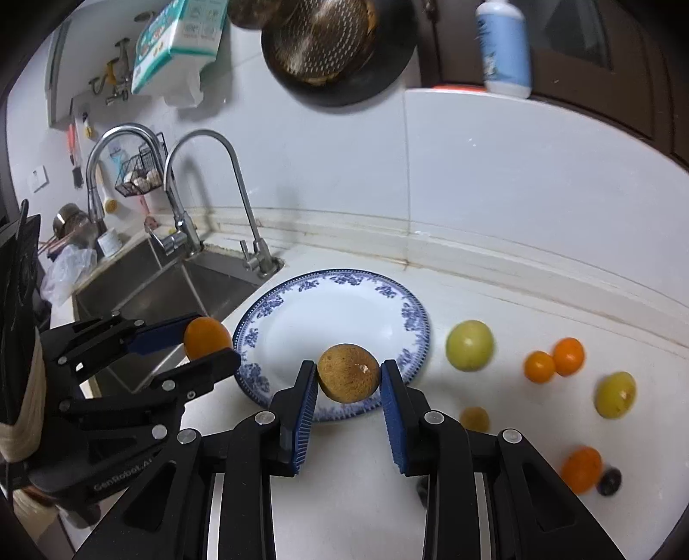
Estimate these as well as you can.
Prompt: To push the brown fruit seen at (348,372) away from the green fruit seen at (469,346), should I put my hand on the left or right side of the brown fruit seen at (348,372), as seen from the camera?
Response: right

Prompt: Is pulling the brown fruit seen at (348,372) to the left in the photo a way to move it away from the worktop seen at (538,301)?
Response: yes

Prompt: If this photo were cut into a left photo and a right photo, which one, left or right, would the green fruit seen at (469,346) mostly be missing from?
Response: left

